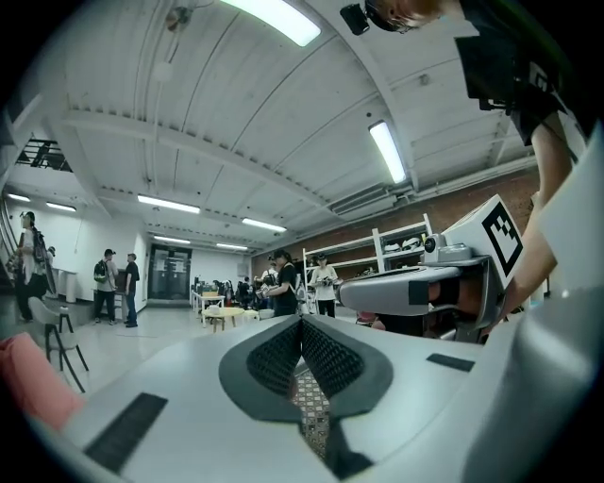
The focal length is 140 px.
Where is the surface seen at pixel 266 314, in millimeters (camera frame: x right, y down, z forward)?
(-794, 1651, 3041)

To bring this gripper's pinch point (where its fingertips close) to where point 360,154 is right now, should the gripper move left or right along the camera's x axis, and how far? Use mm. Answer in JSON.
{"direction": "right", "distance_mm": 949}

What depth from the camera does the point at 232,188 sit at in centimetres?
254.5

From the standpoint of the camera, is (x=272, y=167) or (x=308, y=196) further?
(x=308, y=196)

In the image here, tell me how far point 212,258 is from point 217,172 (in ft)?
12.82

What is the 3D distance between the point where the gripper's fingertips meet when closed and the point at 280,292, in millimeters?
1772

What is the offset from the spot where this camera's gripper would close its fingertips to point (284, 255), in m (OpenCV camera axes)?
(-0.242, 0.113, 1.893)

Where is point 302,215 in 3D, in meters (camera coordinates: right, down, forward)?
(0.041, -0.750, 3.742)

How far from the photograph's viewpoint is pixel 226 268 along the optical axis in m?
5.00

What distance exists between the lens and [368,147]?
5.929 feet

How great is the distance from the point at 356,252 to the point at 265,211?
253.9 centimetres

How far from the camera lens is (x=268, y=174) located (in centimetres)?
217.2

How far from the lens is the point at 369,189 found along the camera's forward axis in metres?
2.62

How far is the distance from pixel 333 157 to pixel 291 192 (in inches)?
38.53

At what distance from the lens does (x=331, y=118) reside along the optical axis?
1.39m

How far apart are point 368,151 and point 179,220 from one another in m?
4.87

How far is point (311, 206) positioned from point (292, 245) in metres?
2.06

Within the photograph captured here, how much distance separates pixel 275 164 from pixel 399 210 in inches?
112.26

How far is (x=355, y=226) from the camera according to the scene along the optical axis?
3623mm

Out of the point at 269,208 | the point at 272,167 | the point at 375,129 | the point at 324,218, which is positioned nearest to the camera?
the point at 375,129

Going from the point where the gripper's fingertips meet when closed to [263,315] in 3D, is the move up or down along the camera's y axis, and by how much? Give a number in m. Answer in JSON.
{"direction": "down", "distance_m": 1.611}

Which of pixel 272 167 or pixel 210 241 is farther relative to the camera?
pixel 210 241

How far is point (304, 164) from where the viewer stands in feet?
7.11

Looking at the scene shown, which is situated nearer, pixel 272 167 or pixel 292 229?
pixel 272 167

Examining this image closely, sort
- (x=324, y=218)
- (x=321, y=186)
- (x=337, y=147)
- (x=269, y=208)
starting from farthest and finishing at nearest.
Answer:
(x=324, y=218)
(x=269, y=208)
(x=321, y=186)
(x=337, y=147)

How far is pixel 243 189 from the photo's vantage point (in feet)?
8.62

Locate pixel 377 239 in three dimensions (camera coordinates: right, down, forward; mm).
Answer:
(1491, -87, 2586)
